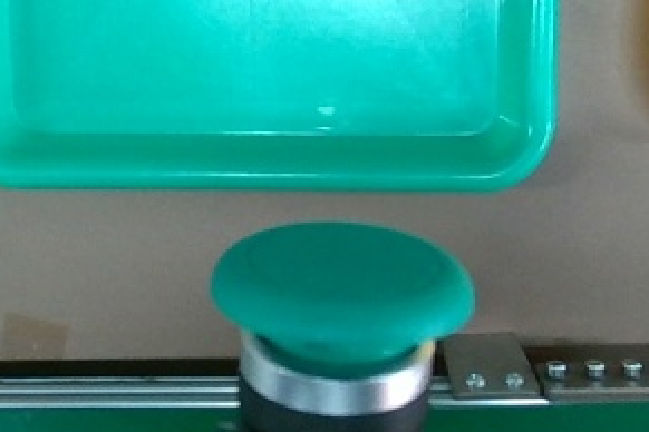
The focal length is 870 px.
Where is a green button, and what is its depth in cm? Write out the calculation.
Position in the image: (346, 299)
Endpoints: (215, 300), (473, 300)
Size in the image = 473 − 215 = 258 px
Real size ≈ 3.8 cm
Distance from the camera = focal length × real size / size in the image = 870 × 3.8 / 258 = 12.8 cm
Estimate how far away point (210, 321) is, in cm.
39.4
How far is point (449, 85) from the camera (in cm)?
37.0
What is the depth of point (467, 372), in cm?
34.5
